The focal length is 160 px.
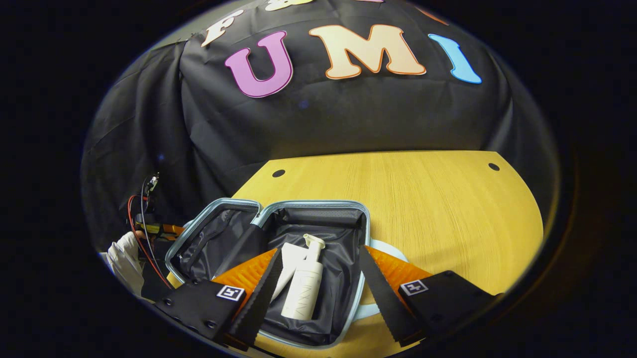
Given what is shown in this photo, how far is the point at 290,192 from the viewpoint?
49.5 cm

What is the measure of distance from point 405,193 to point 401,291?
37.8 centimetres

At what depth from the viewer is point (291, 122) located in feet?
1.892

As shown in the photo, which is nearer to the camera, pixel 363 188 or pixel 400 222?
pixel 400 222

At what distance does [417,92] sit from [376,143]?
0.293 meters

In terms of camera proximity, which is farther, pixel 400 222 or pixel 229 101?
pixel 229 101

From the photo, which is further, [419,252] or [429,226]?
[429,226]

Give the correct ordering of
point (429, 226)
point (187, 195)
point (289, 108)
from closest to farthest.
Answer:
point (429, 226) < point (289, 108) < point (187, 195)

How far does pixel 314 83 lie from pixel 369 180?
421 mm

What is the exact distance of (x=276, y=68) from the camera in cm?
42.8

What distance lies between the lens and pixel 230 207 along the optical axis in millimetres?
443

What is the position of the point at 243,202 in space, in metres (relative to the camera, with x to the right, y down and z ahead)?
(-0.218, 0.064, 0.419)

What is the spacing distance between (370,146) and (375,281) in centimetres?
58.2

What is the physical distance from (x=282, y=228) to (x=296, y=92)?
1.684 feet

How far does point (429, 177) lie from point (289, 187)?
0.458m

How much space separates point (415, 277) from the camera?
0.242 feet

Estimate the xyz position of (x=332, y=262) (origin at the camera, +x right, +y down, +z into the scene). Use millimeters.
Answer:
(26, 176, 275)

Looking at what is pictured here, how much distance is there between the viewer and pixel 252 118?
59.0 cm

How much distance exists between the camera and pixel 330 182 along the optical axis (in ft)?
1.650

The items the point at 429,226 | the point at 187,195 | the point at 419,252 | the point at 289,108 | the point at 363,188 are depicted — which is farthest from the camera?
the point at 187,195

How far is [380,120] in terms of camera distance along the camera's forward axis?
513 mm

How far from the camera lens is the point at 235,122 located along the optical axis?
1.993 ft

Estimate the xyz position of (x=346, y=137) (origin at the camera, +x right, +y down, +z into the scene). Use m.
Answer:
(0.107, -0.199, 0.591)
